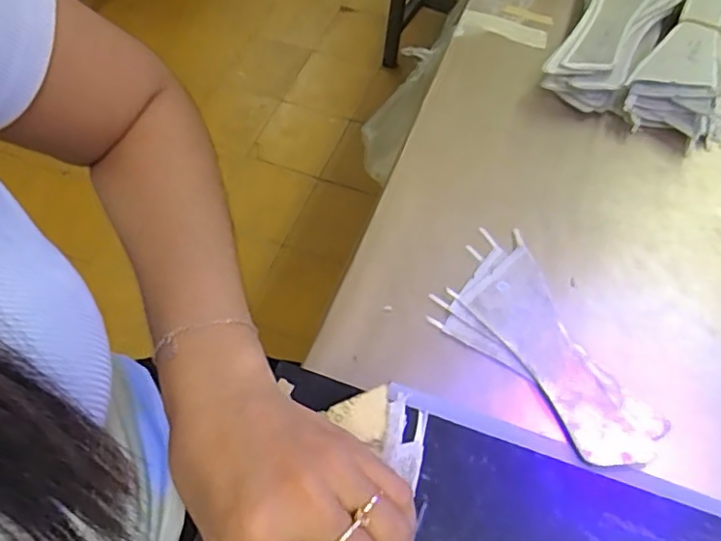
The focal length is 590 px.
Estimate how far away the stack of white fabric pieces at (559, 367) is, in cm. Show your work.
Endpoints: (467, 247), (669, 431)
Physical size ≈ 18.5 cm
Apparent size = √((669 - 467)² + (431 - 247)²) = 273 px
Distance = focal length × physical size / apparent size = 590 × 18.5 / 273 = 40.0 cm
